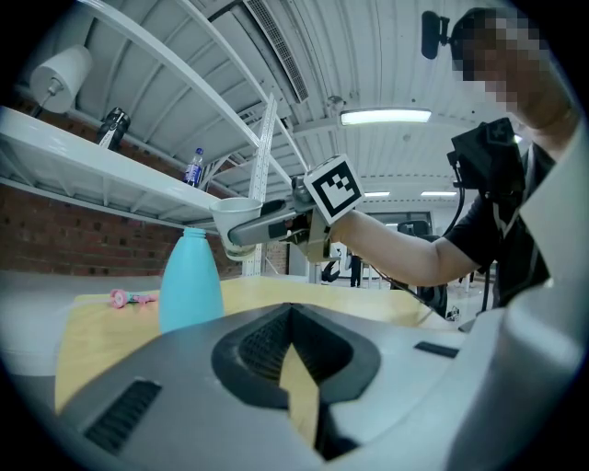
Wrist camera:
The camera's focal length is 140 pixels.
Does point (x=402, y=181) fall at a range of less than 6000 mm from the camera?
yes

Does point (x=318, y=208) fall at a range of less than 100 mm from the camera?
no

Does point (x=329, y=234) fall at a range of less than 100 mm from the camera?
no

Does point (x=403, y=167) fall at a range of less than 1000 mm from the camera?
no

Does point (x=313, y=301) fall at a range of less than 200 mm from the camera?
no

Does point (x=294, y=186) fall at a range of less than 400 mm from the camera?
yes

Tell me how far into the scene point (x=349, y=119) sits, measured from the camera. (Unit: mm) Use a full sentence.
The z-distance from the camera to point (x=349, y=119) is 1354 mm.

